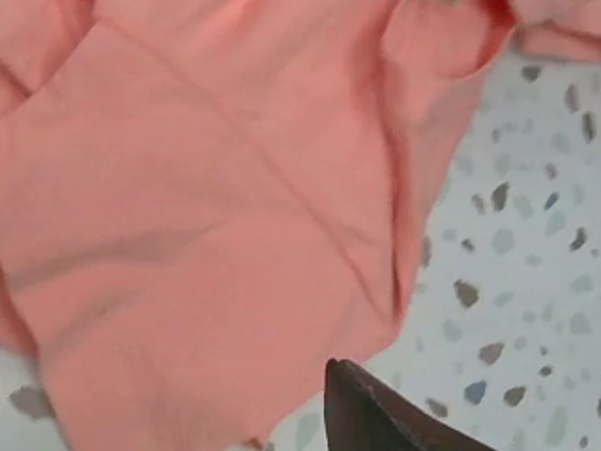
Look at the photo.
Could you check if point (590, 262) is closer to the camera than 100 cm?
yes
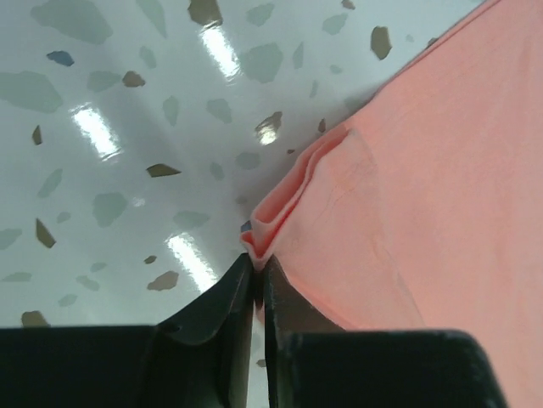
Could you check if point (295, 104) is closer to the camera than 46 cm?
yes
